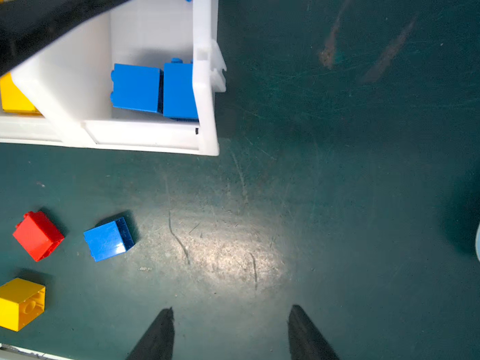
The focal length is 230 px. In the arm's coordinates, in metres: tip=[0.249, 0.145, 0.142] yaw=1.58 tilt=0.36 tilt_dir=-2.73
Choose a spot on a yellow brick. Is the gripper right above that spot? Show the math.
Yellow brick: at (16, 302)
Where the gripper would land: (242, 226)
Error right in the picture ~ -0.233 m
Error up in the picture ~ -0.078 m
Picture right, in the arm's axes = (cos(yaw), sin(yaw)) = (cos(1.58), sin(1.58)) = (-0.009, 1.000)
Picture up, in the arm's axes = (-sin(yaw), cos(yaw)) = (-1.000, -0.009)
Move = error right * picture right + error up * picture up = -0.233 * (-0.009, 1.000) + (-0.078) * (-1.000, -0.009) = (0.080, -0.232) m
Goal = tip + move = (0.249, 0.145) + (0.080, -0.232) = (0.329, -0.087) m
Length of the move = sqrt(0.080**2 + (-0.232)**2) = 0.245 m
Lined up (within 0.02 m)? 0.245 >= 0.02, so no
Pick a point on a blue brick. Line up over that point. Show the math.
Blue brick: at (109, 241)
Where the gripper would land: (242, 226)
Error right in the picture ~ -0.131 m
Error up in the picture ~ -0.016 m
Picture right, in the arm's axes = (cos(yaw), sin(yaw)) = (cos(1.58), sin(1.58)) = (-0.009, 1.000)
Picture up, in the arm's axes = (-sin(yaw), cos(yaw)) = (-1.000, -0.009)
Move = error right * picture right + error up * picture up = -0.131 * (-0.009, 1.000) + (-0.016) * (-1.000, -0.009) = (0.017, -0.131) m
Goal = tip + move = (0.249, 0.145) + (0.017, -0.131) = (0.266, 0.014) m
Length of the move = sqrt(0.017**2 + (-0.131)**2) = 0.132 m
Lined up before the move (within 0.02 m)? 0.132 >= 0.02, so no
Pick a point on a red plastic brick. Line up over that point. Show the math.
Red plastic brick: at (37, 234)
Where the gripper would land: (242, 226)
Error right in the picture ~ -0.212 m
Error up in the picture ~ -0.012 m
Picture right, in the arm's axes = (cos(yaw), sin(yaw)) = (cos(1.58), sin(1.58)) = (-0.009, 1.000)
Picture up, in the arm's axes = (-sin(yaw), cos(yaw)) = (-1.000, -0.009)
Move = error right * picture right + error up * picture up = -0.212 * (-0.009, 1.000) + (-0.012) * (-1.000, -0.009) = (0.014, -0.212) m
Goal = tip + move = (0.249, 0.145) + (0.014, -0.212) = (0.263, -0.067) m
Length of the move = sqrt(0.014**2 + (-0.212)**2) = 0.212 m
Lined up before the move (within 0.02 m)? 0.212 >= 0.02, so no
